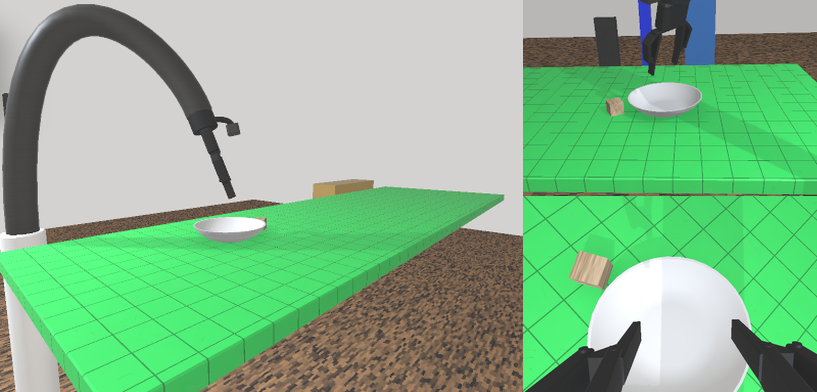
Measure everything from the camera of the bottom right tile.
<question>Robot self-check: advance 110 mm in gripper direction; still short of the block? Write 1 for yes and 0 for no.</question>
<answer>0</answer>
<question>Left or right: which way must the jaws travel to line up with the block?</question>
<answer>left</answer>
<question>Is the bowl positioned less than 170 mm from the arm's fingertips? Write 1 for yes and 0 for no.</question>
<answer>1</answer>
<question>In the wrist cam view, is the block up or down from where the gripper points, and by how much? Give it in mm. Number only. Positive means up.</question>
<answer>+37</answer>
